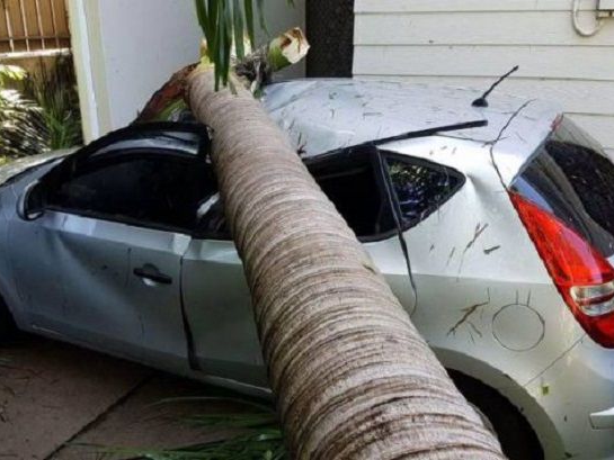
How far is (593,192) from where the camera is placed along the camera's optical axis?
104 inches

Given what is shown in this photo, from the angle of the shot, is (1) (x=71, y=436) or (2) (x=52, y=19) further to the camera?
(2) (x=52, y=19)

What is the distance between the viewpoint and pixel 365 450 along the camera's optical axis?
886 mm

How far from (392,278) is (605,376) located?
81cm

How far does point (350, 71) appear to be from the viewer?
6333 mm

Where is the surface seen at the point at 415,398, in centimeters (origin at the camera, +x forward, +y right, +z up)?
(94, 16, -25)

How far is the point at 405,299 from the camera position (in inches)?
95.0

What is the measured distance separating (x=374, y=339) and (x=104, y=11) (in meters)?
5.81

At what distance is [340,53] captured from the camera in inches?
253

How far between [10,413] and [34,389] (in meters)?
0.22

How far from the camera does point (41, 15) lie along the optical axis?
8.97 m

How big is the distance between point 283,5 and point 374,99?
4228mm

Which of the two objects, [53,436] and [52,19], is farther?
[52,19]

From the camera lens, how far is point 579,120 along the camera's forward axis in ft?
14.7

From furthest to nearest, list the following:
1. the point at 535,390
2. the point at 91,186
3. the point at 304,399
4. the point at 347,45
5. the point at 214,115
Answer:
the point at 347,45
the point at 91,186
the point at 214,115
the point at 535,390
the point at 304,399

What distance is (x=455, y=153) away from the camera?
246 centimetres

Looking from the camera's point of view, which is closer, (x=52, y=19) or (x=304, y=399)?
(x=304, y=399)

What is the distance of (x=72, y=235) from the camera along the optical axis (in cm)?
322

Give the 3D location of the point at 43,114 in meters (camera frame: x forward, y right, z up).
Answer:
(7.98, -3.27, 1.44)

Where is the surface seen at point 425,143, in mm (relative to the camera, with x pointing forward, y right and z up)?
(2543, 464, 341)

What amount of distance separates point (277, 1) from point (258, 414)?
199 inches

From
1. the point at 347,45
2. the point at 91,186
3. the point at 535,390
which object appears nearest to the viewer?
the point at 535,390

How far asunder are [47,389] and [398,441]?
10.4 ft
